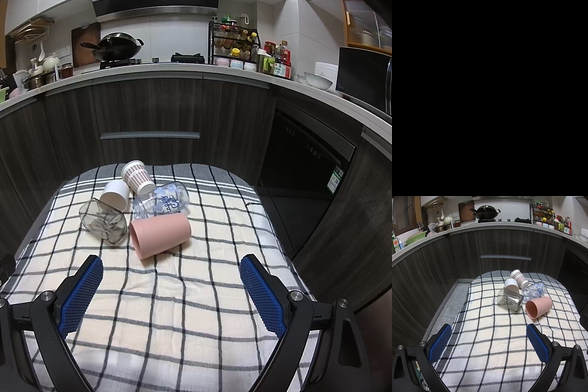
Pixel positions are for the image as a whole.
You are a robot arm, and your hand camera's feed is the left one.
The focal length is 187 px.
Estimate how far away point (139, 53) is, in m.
1.120
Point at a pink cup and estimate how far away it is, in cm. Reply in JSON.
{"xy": [159, 232], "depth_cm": 33.4}
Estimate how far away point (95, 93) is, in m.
0.864
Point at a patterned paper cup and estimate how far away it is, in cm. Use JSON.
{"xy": [138, 177], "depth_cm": 47.5}
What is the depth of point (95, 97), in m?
0.879
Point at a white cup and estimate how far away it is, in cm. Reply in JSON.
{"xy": [116, 196], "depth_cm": 42.1}
